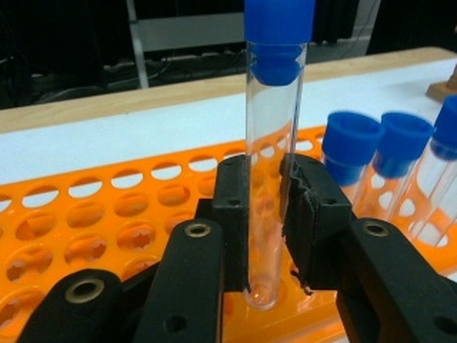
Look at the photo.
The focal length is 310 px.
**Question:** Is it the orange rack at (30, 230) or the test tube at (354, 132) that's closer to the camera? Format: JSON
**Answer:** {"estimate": "test tube"}

